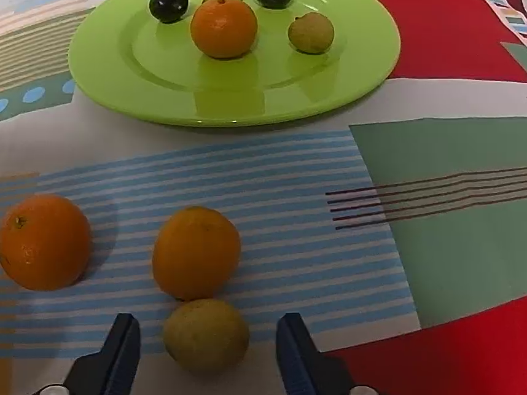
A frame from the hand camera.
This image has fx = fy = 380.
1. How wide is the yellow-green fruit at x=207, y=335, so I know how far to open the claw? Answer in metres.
About 0.028 metres
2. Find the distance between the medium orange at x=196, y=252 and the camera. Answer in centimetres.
About 12.7 centimetres
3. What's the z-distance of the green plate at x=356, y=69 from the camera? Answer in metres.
About 0.183 metres
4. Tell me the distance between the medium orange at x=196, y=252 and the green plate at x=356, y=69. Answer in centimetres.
About 13.8 centimetres
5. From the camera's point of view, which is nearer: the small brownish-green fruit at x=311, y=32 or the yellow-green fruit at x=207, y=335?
The yellow-green fruit
